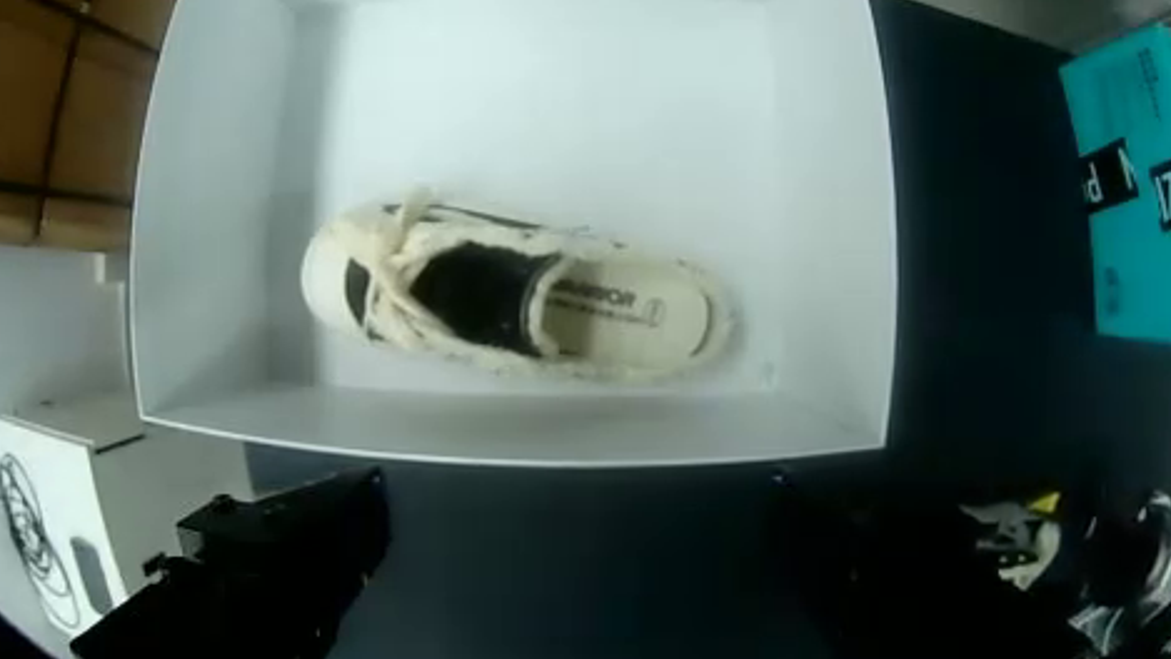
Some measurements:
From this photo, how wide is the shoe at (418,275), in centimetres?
around 7.6 centimetres

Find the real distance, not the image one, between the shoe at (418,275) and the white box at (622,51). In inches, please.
around 8.3 inches

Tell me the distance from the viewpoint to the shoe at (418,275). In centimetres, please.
around 27.8 centimetres

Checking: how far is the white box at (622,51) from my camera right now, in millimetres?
around 344 millimetres

